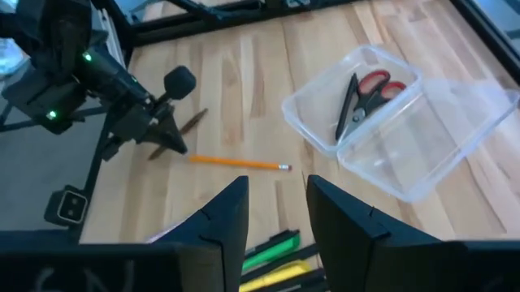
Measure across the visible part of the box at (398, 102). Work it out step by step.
Physical span: about 27.0 cm
Endpoints: (350, 53), (457, 162)
Span in pixels = sqrt((457 - 350)^2 + (162 - 53)^2) = 153 px
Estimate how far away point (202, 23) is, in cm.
63.3
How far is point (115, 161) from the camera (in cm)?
48.7
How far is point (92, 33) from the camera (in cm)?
34.7
